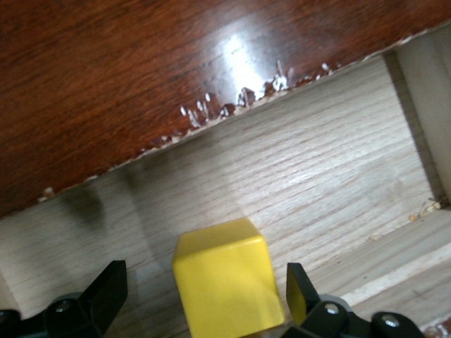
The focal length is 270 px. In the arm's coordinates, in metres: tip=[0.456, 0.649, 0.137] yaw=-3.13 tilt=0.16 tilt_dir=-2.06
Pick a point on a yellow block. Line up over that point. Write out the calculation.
Yellow block: at (221, 263)
Where the gripper would land: (209, 269)
Error right in the image: about 0.006 m
Error up in the image: about 0.012 m
Image right, in the arm's axes = (cos(yaw), sin(yaw)) = (cos(-3.13), sin(-3.13)) = (-1.000, -0.012)
Image up, in the arm's axes = (-sin(yaw), cos(yaw)) = (0.012, -1.000)
Move = error right * image right + error up * image up = 0.006 * (-1.000, -0.012) + 0.012 * (0.012, -1.000) = (-0.006, -0.012) m
Goal = tip + move = (0.456, 0.649) + (-0.006, -0.012) = (0.450, 0.637) m
Length of the move = sqrt((-0.006)^2 + (-0.012)^2) = 0.013 m
Lined up already (within 0.02 m)? 0.013 < 0.02, so yes
